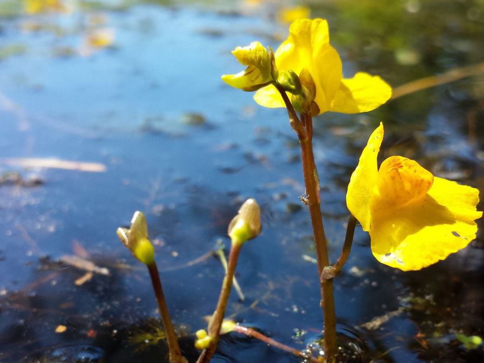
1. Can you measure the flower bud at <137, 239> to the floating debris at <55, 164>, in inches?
4.1in
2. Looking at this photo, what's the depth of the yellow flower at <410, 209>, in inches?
4.7in
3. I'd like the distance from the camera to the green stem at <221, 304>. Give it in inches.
4.4in
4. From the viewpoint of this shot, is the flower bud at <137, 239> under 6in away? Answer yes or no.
yes
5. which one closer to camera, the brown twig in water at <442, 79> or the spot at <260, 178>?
the spot at <260, 178>
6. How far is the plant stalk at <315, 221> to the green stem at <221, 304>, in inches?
0.8in
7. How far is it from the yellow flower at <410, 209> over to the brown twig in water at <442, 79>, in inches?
6.5in
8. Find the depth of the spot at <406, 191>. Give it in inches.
4.6in
